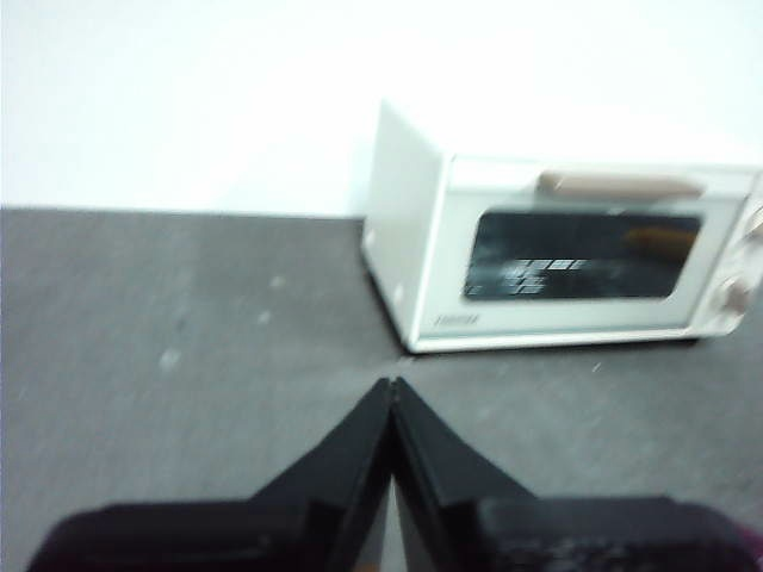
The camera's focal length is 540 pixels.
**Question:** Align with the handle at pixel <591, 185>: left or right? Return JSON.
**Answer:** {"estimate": "right"}

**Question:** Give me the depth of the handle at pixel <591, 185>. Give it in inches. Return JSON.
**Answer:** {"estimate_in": 16.3}

